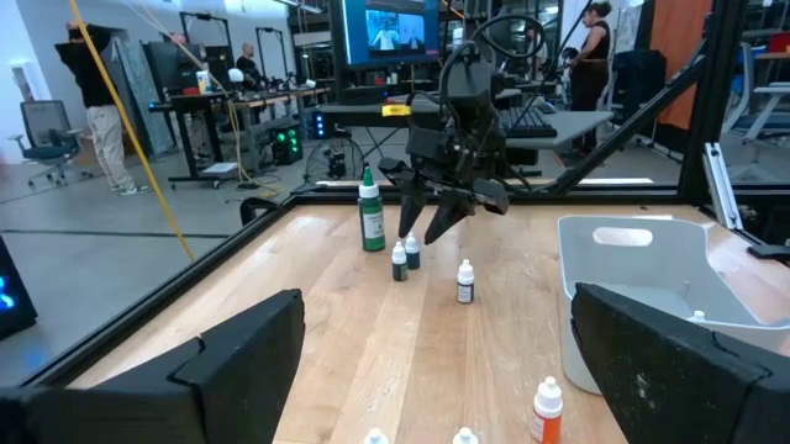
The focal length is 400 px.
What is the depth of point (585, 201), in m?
0.706
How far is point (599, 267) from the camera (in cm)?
44.1
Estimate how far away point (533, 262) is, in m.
0.520
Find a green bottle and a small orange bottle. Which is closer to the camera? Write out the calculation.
Green bottle: pixel (372, 209), depth ~ 55.5 cm
Small orange bottle: pixel (547, 412), depth ~ 26.0 cm
Comparison: 26.0 < 55.5
Closer: small orange bottle
